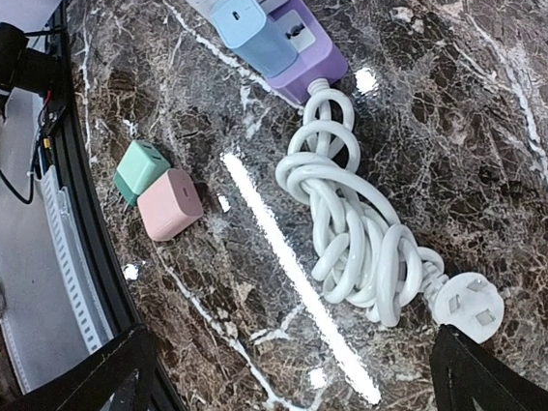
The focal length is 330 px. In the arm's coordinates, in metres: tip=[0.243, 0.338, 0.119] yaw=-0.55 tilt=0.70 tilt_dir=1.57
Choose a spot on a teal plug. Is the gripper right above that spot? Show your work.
Teal plug: at (142, 164)
Where the gripper would land: (352, 299)
Gap right in the picture ≈ -0.173 m
Gap up in the picture ≈ 0.085 m
Picture right, in the arm's axes = (cos(yaw), sin(yaw)) = (cos(-0.55), sin(-0.55)) = (0.853, -0.523)
Picture up, in the arm's axes = (-sin(yaw), cos(yaw)) = (0.523, 0.853)
Move = gap right × picture right + gap up × picture up = -0.173 × (0.853, -0.523) + 0.085 × (0.523, 0.853) = (-0.103, 0.163) m
Goal = tip + move = (0.243, 0.338) + (-0.103, 0.163) = (0.140, 0.501) m
Length of the move = √((-0.103)² + 0.163²) = 0.193 m
Lined up (within 0.02 m)? 0.193 ≥ 0.02, so no
